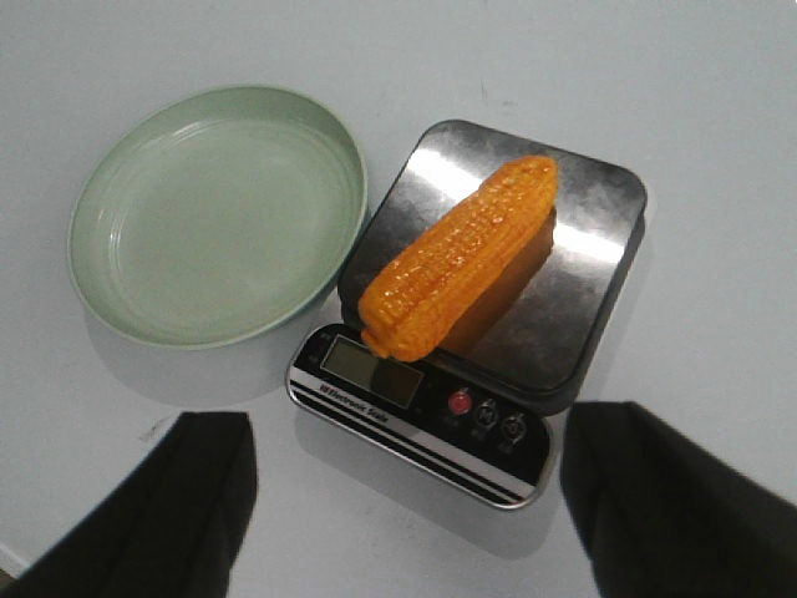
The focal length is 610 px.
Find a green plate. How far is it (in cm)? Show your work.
Location: (219, 217)
Edges: (86, 306), (347, 132)
Apparent size = √((347 - 86)² + (306 - 132)²) = 314 px
Real size ≈ 19.4 cm
Depth = focal length × real size / apparent size = 610 × 19.4 / 314 = 37.7 cm
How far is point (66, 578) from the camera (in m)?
0.072
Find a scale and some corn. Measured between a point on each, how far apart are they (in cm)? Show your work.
Scale: pixel (466, 411), depth ≈ 31.3 cm
Corn: pixel (414, 302), depth ≈ 28.5 cm
Offset in the image plane ≈ 6.3 cm
Depth offset = 31.3 - 28.5 = 2.8 cm
Distance = √(offset in the image plane² + depth offset²) = √(6.3² + 2.8²) = 6.9 cm
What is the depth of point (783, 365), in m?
0.323
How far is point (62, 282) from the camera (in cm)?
42.0
